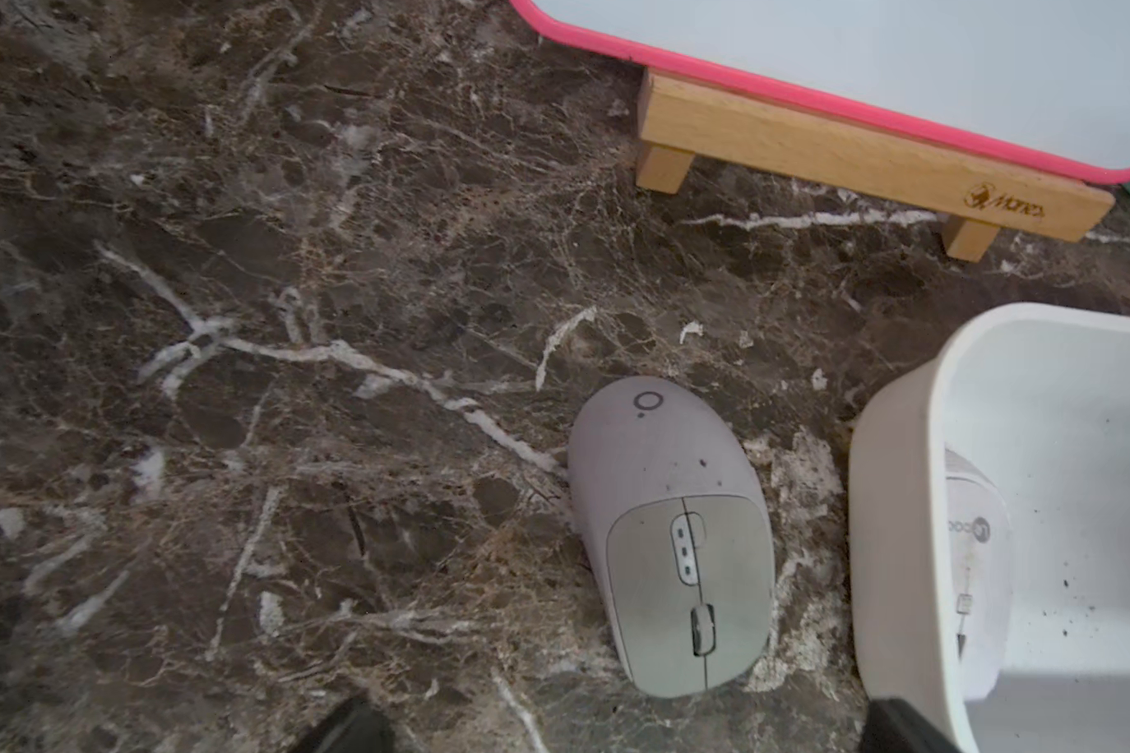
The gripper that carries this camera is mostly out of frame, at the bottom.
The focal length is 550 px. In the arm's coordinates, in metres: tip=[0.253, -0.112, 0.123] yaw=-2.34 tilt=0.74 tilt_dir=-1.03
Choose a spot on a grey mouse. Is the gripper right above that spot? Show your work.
Grey mouse: pixel (673, 537)
Spot straight below the gripper: (554, 639)
Error right in the image ≈ 0.033 m
Error up in the image ≈ 0.032 m
Image right, in the arm's axes = (cos(yaw), sin(yaw)) = (cos(-2.34), sin(-2.34)) = (-0.696, -0.718)
Image up, in the arm's axes = (-sin(yaw), cos(yaw)) = (0.718, -0.696)
Move = error right · image right + error up · image up = 0.033 · (-0.696, -0.718) + 0.032 · (0.718, -0.696) = (0.000, -0.046) m
New position = tip + move = (0.253, -0.112) + (0.000, -0.046) = (0.253, -0.158) m
Length of the move = √(0.000² + (-0.046)²) = 0.046 m
Lined up (within 0.02 m)? 0.046 ≥ 0.02, so no
